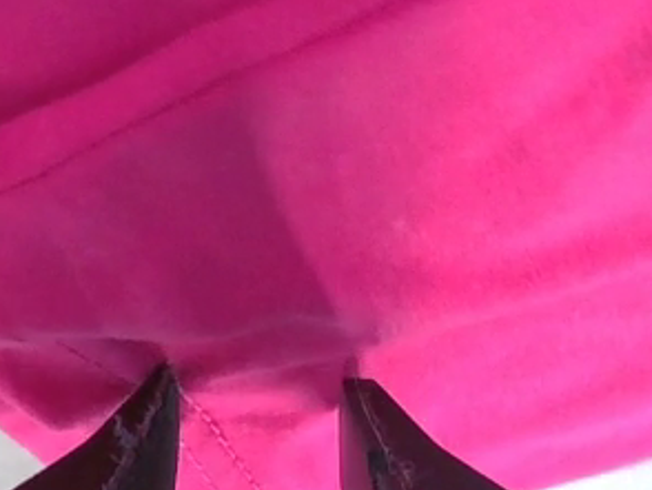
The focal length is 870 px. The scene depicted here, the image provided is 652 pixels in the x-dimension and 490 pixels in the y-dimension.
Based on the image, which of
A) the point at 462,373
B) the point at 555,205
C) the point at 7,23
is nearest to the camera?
the point at 7,23

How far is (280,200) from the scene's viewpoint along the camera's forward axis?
5.03 inches

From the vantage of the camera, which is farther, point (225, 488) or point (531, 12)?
point (225, 488)

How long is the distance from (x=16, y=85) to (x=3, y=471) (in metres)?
0.086

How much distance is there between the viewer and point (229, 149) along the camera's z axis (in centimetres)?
12.1

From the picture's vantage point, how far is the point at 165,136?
0.118 meters

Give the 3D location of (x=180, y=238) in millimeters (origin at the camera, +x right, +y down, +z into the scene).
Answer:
(-22, -1, 130)

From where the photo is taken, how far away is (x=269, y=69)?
11.3 centimetres

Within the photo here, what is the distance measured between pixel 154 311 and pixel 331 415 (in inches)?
1.72

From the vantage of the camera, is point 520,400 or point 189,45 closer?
point 189,45

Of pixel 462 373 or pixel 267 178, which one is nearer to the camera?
pixel 267 178

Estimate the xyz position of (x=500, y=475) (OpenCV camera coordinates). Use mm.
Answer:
(35, 47, 177)

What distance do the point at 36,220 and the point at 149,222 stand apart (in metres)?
0.016

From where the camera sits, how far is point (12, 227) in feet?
0.404

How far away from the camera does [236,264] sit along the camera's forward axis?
0.134m

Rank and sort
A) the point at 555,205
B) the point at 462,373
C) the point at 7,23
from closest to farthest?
the point at 7,23 → the point at 555,205 → the point at 462,373

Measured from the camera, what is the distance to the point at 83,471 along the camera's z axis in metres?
0.098

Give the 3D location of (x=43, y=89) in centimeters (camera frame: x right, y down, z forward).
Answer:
(-3.8, -2.1, 11.6)

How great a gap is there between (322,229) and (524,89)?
0.035 meters

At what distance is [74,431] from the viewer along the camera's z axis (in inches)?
6.10

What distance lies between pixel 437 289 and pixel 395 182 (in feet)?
0.066

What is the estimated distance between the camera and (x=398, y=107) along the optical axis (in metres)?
0.120
